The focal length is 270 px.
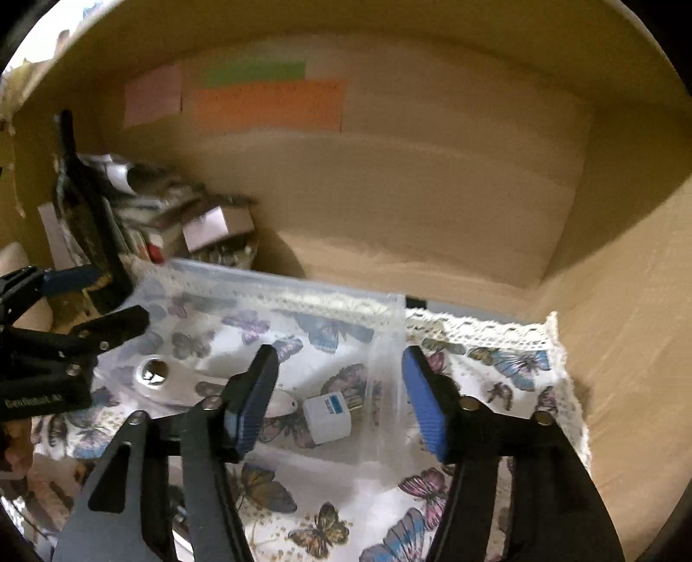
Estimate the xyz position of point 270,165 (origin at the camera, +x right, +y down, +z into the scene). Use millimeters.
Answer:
(-85, -150, 300)

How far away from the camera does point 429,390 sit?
0.08 meters

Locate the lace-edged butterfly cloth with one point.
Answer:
(497, 363)

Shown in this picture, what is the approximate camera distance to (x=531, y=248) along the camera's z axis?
0.28m

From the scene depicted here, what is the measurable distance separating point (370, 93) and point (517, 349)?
1.098 feet

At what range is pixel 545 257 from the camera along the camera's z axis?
0.28 meters

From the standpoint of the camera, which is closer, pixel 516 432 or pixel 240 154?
pixel 516 432

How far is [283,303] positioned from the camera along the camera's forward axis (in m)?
0.30

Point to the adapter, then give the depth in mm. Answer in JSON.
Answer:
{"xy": [326, 416], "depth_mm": 175}

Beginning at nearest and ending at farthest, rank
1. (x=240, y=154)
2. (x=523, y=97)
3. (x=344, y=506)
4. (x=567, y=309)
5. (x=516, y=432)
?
(x=516, y=432), (x=344, y=506), (x=523, y=97), (x=567, y=309), (x=240, y=154)

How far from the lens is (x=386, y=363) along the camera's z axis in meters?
0.25

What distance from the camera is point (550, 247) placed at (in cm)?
27.5

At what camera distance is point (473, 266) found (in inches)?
12.72

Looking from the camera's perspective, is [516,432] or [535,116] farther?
[535,116]

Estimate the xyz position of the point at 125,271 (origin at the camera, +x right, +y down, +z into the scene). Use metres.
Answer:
(-0.291, -0.021, 0.276)

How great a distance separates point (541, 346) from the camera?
9.97 inches

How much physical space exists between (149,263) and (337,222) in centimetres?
25.2

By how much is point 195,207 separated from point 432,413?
32.6 centimetres

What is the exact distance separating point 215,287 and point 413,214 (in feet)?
0.83
